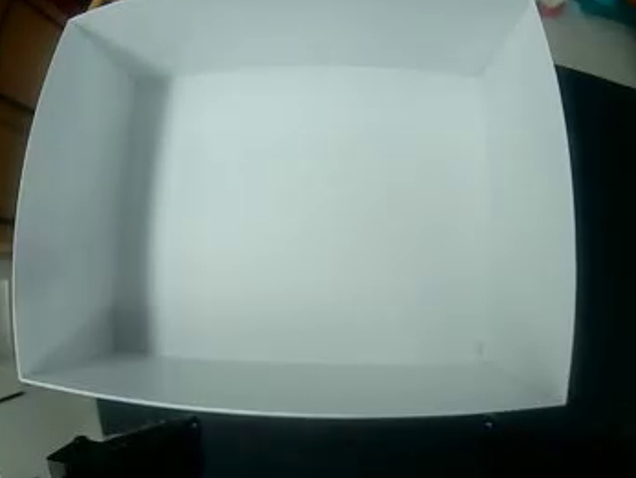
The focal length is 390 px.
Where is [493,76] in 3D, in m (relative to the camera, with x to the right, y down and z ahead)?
(0.161, -0.159, 0.316)

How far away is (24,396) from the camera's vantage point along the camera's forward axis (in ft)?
2.115

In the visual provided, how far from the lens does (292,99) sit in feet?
1.193

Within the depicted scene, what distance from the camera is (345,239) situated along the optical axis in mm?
345

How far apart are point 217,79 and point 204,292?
0.217 metres

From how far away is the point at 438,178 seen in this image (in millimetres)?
346

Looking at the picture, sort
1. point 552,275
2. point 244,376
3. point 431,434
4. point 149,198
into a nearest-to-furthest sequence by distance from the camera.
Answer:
1. point 552,275
2. point 244,376
3. point 431,434
4. point 149,198

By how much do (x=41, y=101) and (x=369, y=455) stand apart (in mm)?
422

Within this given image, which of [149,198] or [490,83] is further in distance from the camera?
[149,198]

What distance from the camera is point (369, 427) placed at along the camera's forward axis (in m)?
0.325

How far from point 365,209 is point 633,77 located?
1624mm

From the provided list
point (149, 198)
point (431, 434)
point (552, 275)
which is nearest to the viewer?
point (552, 275)

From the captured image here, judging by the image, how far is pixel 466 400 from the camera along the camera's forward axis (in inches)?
8.40

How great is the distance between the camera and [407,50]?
0.326 meters

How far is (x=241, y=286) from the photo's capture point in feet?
1.133

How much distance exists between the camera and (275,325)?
34.0cm

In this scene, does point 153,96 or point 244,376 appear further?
point 153,96

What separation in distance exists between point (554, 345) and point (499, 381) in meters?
0.061

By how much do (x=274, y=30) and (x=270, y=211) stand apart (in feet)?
0.548

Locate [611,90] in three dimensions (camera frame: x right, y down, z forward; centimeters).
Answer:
(35.4, -20.0, 35.3)

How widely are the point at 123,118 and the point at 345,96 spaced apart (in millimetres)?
231

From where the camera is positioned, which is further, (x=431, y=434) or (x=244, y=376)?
(x=431, y=434)

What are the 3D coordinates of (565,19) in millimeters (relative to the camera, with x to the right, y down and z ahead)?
(963, -935, 1143)
